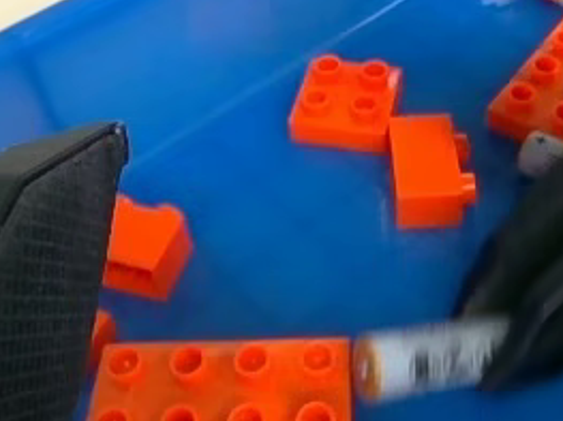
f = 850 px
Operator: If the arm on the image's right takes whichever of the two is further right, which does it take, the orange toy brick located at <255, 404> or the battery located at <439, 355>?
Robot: the battery
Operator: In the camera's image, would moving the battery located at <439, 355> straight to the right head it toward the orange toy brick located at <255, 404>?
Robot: no
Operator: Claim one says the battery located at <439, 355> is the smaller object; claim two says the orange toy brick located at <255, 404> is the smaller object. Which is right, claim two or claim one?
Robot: claim one
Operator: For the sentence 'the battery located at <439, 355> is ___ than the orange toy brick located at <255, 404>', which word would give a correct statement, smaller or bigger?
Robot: smaller
